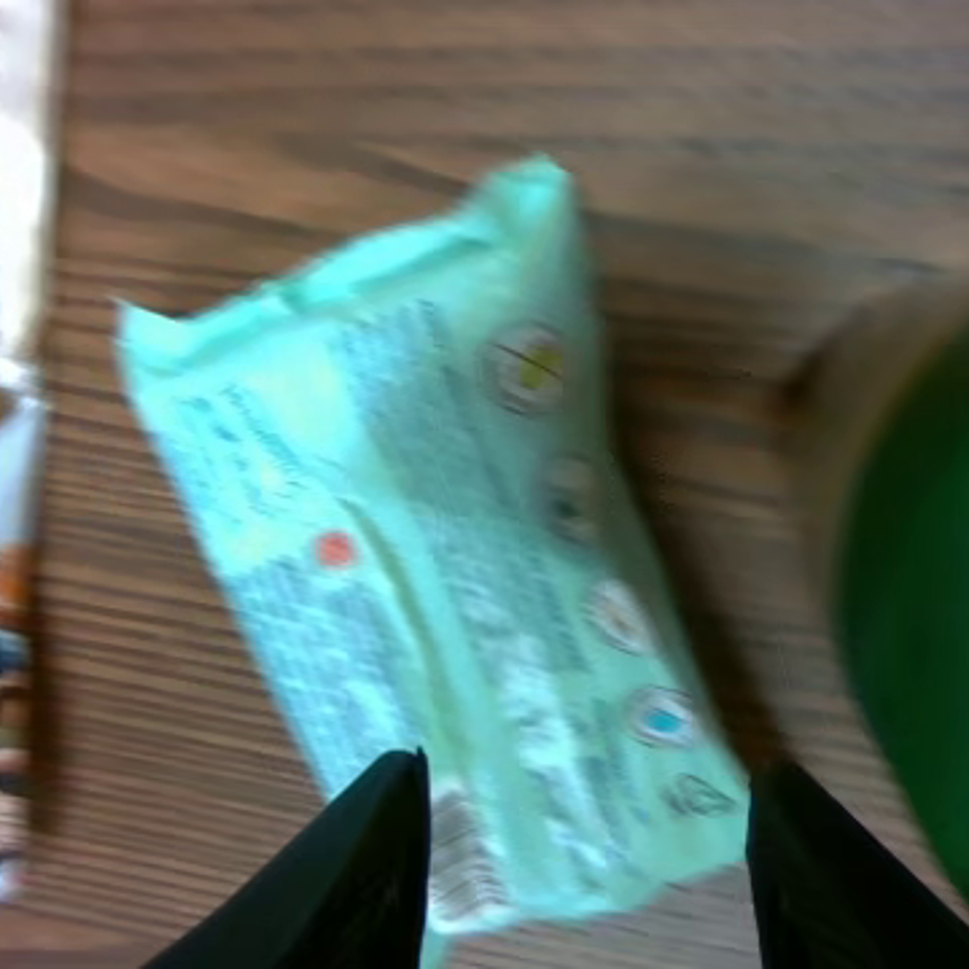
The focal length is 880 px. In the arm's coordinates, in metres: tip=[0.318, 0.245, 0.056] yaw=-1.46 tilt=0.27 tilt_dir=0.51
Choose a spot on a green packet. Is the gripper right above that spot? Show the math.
Green packet: pixel (375, 415)
Going straight down, the gripper lands at: (625, 665)
Offset right in the picture: about -0.037 m
Offset up in the picture: about 0.037 m
Picture right, in the arm's axes = (cos(yaw), sin(yaw)) = (cos(-1.46), sin(-1.46)) = (0.111, -0.994)
Picture up, in the arm's axes = (-sin(yaw), cos(yaw)) = (0.994, 0.111)
Move = offset right * picture right + offset up * picture up = -0.037 * (0.111, -0.994) + 0.037 * (0.994, 0.111) = (0.033, 0.041) m
Goal = tip + move = (0.318, 0.245) + (0.033, 0.041) = (0.351, 0.286) m
Distance to move = sqrt(0.033^2 + 0.041^2) = 0.053 m
Lined up (within 0.02 m)? 0.053 >= 0.02, so no
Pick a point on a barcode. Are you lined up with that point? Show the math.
Barcode: pixel (464, 892)
Going straight down, the gripper lands at: (625, 665)
Offset right in the picture: about -0.027 m
Offset up in the picture: about -0.044 m
Picture right, in the arm's axes = (cos(yaw), sin(yaw)) = (cos(-1.46), sin(-1.46)) = (0.111, -0.994)
Picture up, in the arm's axes = (-sin(yaw), cos(yaw)) = (0.994, 0.111)
Move = offset right * picture right + offset up * picture up = -0.027 * (0.111, -0.994) + (-0.044) * (0.994, 0.111) = (-0.047, 0.022) m
Goal = tip + move = (0.318, 0.245) + (-0.047, 0.022) = (0.271, 0.267) m
Distance to move = sqrt((-0.047)^2 + 0.022^2) = 0.052 m
Lined up (within 0.02 m)? 0.052 >= 0.02, so no
